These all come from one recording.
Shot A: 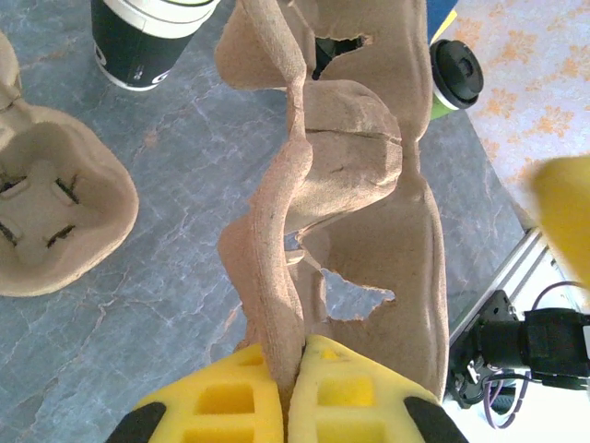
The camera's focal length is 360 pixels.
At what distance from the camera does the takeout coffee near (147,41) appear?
~26.0 centimetres
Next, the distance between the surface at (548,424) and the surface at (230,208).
~61.2 centimetres
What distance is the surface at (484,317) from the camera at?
~52.1 centimetres
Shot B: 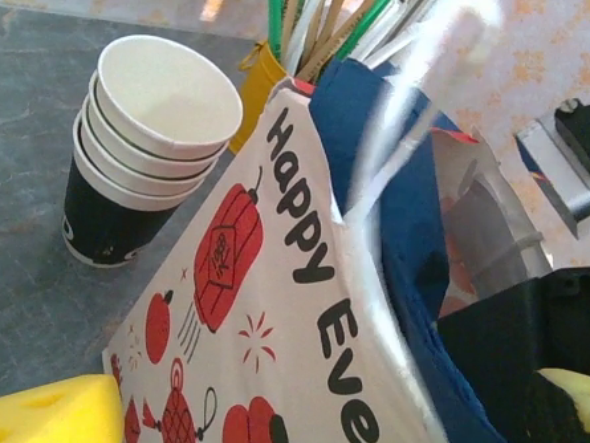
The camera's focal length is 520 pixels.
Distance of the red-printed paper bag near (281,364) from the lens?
~17.1 centimetres
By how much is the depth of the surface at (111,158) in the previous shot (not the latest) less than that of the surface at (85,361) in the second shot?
11.2 centimetres
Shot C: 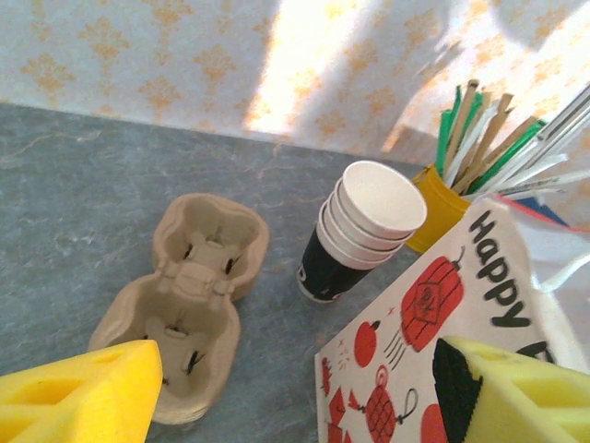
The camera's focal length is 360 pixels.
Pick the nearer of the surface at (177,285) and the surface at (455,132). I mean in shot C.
The surface at (177,285)
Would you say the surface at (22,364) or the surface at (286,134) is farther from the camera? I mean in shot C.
The surface at (286,134)
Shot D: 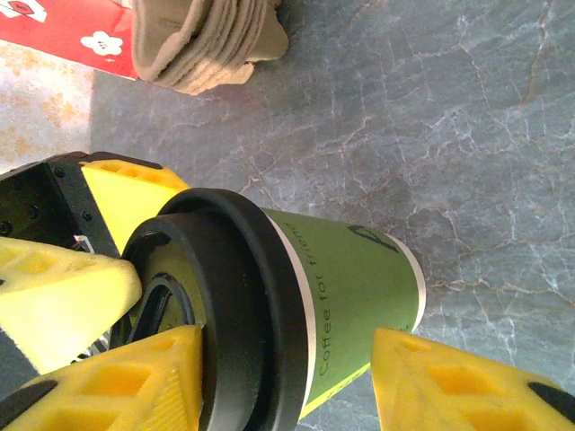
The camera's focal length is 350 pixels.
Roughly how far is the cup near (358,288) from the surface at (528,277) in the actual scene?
~7.8 centimetres
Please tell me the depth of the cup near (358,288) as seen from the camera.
~11.5 centimetres
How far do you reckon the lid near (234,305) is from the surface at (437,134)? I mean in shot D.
~13.5 centimetres
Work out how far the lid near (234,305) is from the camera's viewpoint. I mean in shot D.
~8.3 centimetres
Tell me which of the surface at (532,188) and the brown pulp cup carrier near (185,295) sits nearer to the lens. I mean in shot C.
The brown pulp cup carrier near (185,295)
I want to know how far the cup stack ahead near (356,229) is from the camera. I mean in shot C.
~32.4 centimetres
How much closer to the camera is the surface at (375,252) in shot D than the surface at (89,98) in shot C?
38.0 centimetres
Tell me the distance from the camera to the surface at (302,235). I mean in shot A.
~14.6 centimetres
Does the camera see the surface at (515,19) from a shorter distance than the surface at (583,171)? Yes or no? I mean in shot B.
No
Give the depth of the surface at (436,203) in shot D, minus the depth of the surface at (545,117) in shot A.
-45.1 centimetres
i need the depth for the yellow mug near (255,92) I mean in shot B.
~50.3 centimetres
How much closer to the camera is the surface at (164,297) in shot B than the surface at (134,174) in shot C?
19.7 centimetres
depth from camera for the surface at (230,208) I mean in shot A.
~35.8 centimetres
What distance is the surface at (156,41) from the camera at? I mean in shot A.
~26.1 centimetres
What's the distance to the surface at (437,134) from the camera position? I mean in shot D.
~16.9 centimetres
